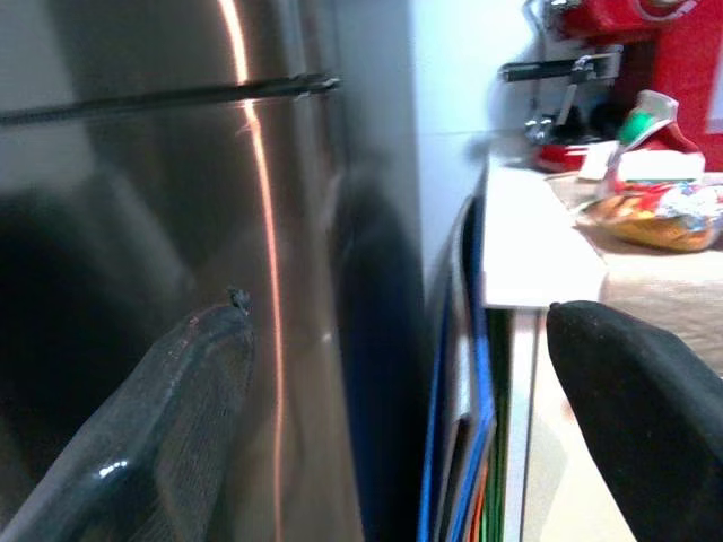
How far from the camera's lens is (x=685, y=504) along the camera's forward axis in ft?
0.203

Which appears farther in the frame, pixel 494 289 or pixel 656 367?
pixel 494 289

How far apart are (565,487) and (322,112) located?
0.437m

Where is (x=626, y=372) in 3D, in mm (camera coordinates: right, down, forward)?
(42, 16, 73)

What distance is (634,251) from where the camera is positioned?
37.6cm

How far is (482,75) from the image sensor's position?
0.812m

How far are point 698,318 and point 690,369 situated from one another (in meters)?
0.350

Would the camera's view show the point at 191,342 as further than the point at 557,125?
No

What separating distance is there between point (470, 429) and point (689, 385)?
0.997 ft

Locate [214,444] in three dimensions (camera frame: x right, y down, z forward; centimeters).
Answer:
(-2.5, 2.8, 7.6)

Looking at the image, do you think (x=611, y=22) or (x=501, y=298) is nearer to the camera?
(x=501, y=298)

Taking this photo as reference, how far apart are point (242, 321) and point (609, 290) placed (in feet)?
1.124

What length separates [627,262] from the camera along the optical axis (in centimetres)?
36.2

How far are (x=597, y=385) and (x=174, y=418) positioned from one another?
71 millimetres

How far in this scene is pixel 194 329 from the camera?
0.258ft

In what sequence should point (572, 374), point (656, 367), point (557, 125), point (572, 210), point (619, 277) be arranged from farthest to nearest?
1. point (557, 125)
2. point (572, 210)
3. point (619, 277)
4. point (572, 374)
5. point (656, 367)

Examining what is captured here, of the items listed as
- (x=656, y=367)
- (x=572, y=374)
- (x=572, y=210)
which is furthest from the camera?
(x=572, y=210)

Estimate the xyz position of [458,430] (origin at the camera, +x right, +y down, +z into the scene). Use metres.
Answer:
(0.073, 0.122, 0.355)

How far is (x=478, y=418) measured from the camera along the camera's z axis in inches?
13.53

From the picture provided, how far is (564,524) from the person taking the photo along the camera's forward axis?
0.494 m

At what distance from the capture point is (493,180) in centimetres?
64.4

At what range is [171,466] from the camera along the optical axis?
63 millimetres

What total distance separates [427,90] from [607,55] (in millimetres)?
299
